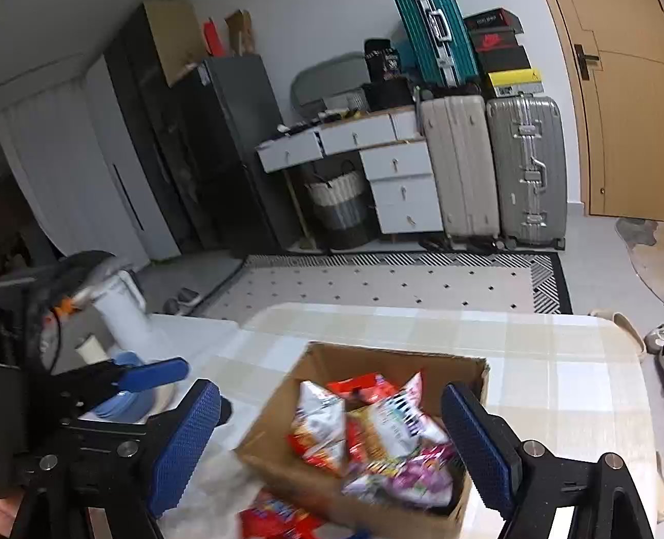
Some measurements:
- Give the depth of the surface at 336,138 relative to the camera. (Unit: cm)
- ~156.3 centimetres.
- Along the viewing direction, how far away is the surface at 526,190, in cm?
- ~123.2 centimetres.
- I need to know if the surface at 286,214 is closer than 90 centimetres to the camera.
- No.
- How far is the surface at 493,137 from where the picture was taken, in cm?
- ~121.1 centimetres.
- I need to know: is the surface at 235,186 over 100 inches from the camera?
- No.
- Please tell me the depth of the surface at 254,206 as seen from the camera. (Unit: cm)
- ~203.0 centimetres.
